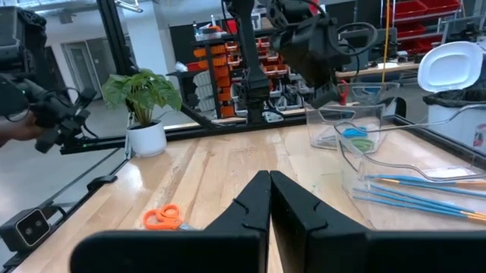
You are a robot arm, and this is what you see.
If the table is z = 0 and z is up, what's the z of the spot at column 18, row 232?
Around 1.4 inches

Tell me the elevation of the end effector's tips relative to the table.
Around 7.5 inches

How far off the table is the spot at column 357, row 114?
Around 3.4 inches

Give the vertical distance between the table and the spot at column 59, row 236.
Around 0.0 inches

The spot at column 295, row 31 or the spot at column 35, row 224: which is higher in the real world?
The spot at column 295, row 31

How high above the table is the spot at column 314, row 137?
Around 1.2 inches

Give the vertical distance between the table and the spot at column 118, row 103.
Around 6.3 inches

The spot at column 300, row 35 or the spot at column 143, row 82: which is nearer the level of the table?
The spot at column 143, row 82

